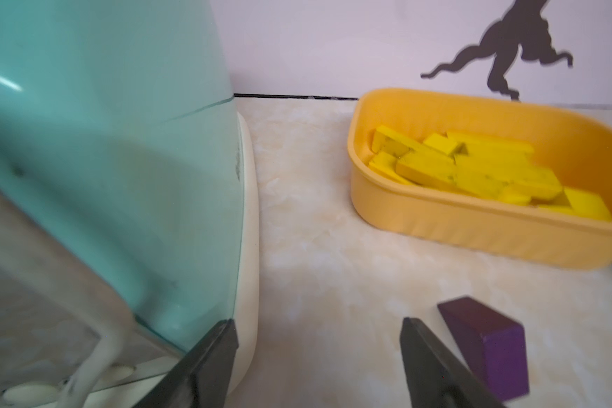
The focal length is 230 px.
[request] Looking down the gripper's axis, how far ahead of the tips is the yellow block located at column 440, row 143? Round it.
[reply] It's 20 cm.
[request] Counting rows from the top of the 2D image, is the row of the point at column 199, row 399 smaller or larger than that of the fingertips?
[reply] The row number is larger for the point at column 199, row 399.
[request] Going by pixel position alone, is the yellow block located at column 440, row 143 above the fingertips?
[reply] Yep.
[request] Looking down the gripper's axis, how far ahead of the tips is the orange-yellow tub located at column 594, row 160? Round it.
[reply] It's 16 cm.
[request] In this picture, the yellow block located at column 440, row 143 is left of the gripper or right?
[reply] Right, judging by the image.
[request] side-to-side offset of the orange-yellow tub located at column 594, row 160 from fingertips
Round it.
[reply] Close to 28 cm to the right.
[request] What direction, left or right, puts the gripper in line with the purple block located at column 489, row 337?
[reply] Easy: right.
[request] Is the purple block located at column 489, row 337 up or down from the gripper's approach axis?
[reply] The gripper should go down.
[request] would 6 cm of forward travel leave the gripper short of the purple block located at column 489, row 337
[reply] Nope.
